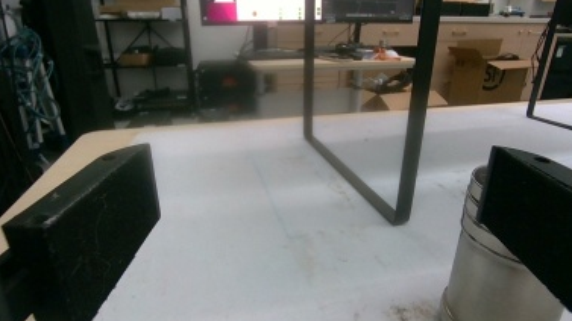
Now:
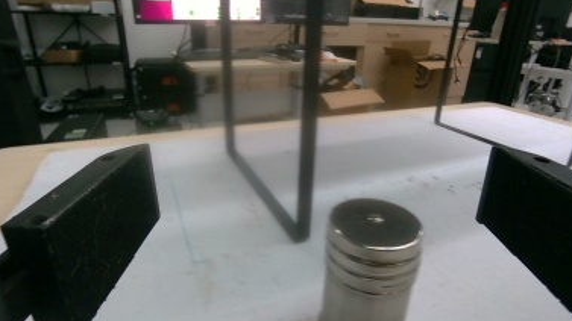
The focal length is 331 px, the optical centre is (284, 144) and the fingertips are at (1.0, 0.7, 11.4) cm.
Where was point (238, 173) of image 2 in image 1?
[319, 157]
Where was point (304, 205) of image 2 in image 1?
[406, 186]
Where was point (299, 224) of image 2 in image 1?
[399, 206]
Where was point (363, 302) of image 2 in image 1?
[507, 272]
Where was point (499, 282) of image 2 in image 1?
out of view
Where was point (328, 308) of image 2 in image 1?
[464, 284]
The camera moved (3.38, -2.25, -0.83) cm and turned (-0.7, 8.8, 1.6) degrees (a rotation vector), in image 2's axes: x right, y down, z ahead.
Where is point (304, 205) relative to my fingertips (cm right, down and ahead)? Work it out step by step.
Match in image 1: (406, 186)
Lens distortion: small
Corrected for the turn = (406, 186) rotated by (0.7, -8.8, -1.6) degrees = (352, 178)
Parallax in x = 352 - 304 = 48 px
Pixels from centre = 352 - 284 = 68 px
Depth = (focal length * move right - pixels from centre * move ahead) / parallax = (331 * 3.38 - 68 * (-0.83)) / 48 = (1118.78 - (-56.44)) / 48 = 1175.22 / 48 = 24.5 cm
Right of the camera = (x - centre x) * depth / focal length = (304 - 284) * 24.5 / 331 = 1.5 cm
Down from the camera = (y - centre y) * depth / focal length = (205 - 144) * 24.5 / 331 = 4.5 cm
Offset = (right, down, depth) - fingertips = (1.5, 4.5, 24.5) - (1.0, 0.7, 11.4) = (0.5, 3.8, 13.1) cm
If I closed now, would that point be between the fingertips? no
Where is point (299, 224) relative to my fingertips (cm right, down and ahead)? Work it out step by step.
Match in image 1: (399, 206)
Lens distortion: small
Corrected for the turn = (399, 206) rotated by (0.7, -8.8, -1.6) degrees = (346, 197)
Parallax in x = 346 - 299 = 47 px
Pixels from centre = 346 - 284 = 62 px
Depth = (focal length * move right - pixels from centre * move ahead) / parallax = (331 * 3.38 - 62 * (-0.83)) / 47 = (1118.78 - (-51.46)) / 47 = 1170.24 / 47 = 24.9 cm
Right of the camera = (x - centre x) * depth / focal length = (299 - 284) * 24.9 / 331 = 1.1 cm
Down from the camera = (y - centre y) * depth / focal length = (224 - 144) * 24.9 / 331 = 6.0 cm
Offset = (right, down, depth) - fingertips = (1.1, 6.0, 24.9) - (1.0, 0.7, 11.4) = (0.1, 5.3, 13.5) cm
If I closed now, would that point be between the fingertips? no
